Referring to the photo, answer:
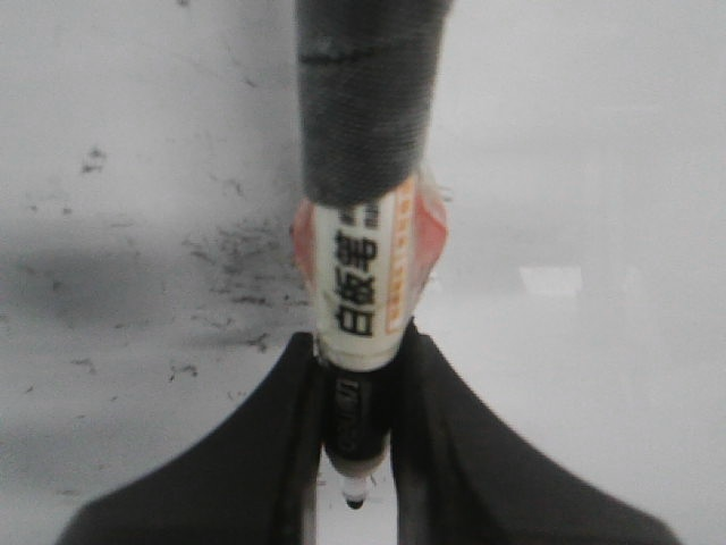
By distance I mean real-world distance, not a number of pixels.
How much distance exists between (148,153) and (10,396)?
97 mm

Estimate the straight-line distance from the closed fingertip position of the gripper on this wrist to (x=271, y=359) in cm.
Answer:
5.2

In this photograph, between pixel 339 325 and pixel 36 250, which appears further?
pixel 36 250

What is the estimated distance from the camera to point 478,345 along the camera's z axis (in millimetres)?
161

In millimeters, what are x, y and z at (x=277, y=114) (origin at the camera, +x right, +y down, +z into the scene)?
(-18, -28, 117)

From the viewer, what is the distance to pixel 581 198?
133mm

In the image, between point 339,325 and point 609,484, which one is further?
point 609,484

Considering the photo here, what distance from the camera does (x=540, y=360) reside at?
16.6 centimetres

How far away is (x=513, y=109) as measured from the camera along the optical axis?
119mm

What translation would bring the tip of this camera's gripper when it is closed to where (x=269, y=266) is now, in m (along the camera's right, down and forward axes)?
(-0.024, -0.029, 0.026)

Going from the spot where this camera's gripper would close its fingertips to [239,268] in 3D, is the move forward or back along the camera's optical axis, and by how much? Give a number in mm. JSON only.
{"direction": "forward", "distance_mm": 25}

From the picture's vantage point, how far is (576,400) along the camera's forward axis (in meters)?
0.178

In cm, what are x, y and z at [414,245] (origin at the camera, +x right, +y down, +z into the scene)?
(0.8, -0.1, 8.9)

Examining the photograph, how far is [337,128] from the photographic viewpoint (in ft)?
0.238

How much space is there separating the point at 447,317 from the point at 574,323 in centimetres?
3.6

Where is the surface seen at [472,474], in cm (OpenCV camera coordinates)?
(1.3, 2.6, 6.5)

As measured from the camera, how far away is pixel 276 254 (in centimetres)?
14.0

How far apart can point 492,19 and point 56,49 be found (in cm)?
8.4

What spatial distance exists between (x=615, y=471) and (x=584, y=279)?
9.6cm

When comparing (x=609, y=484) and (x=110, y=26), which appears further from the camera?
(x=609, y=484)

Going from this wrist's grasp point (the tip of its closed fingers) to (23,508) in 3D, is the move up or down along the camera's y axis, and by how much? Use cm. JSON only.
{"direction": "down", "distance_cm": 6.0}

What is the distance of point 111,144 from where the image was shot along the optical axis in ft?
0.395

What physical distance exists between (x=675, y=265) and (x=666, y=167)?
0.031 metres

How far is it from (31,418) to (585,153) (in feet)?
0.573

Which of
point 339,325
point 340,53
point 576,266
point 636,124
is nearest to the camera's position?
point 340,53

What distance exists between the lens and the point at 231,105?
11.6cm

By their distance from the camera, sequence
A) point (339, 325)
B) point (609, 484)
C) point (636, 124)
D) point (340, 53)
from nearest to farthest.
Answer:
1. point (340, 53)
2. point (339, 325)
3. point (636, 124)
4. point (609, 484)
